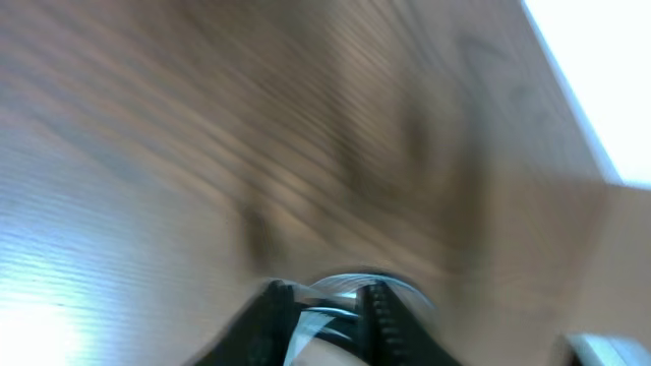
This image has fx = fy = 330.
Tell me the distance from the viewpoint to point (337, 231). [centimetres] 30.2
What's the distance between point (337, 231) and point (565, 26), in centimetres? 38.9
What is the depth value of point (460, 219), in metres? 0.419
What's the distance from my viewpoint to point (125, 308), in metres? 0.212
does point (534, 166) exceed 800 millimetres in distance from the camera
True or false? false
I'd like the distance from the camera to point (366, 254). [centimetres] 33.2
